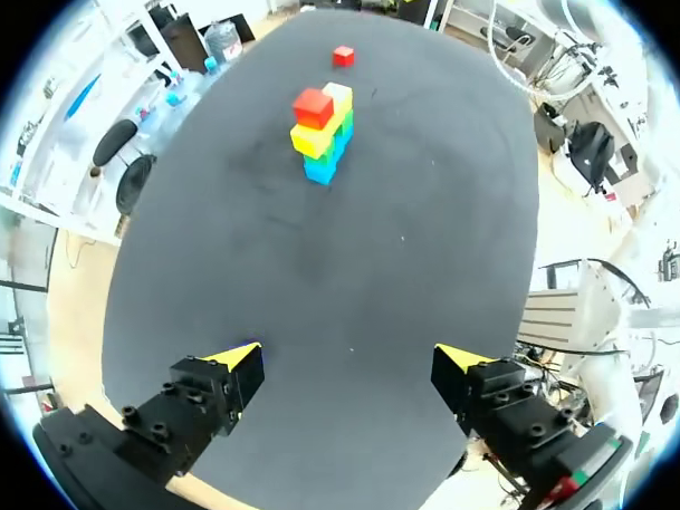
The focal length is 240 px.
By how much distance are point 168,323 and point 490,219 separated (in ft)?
1.653

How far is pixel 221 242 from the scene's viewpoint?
0.292 metres

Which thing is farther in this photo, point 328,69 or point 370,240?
point 328,69

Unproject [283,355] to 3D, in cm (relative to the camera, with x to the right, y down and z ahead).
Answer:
(-7.1, 12.4, 26.7)

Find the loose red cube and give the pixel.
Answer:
[344,56]

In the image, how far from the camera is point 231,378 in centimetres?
7.4

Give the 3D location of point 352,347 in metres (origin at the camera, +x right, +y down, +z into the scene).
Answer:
(0.014, 0.111, 0.267)

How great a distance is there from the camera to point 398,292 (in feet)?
0.911

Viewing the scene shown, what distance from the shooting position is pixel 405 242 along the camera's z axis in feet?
0.946

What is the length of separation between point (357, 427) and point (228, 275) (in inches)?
10.43

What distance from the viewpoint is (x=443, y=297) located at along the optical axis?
0.275 meters

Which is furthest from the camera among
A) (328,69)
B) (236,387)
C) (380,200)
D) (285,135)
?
(328,69)

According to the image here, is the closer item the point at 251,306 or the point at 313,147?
the point at 313,147

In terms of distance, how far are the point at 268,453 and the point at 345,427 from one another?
12.7cm

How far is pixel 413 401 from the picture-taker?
0.251 metres

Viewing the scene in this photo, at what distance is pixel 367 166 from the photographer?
1.008ft

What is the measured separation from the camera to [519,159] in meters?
0.312
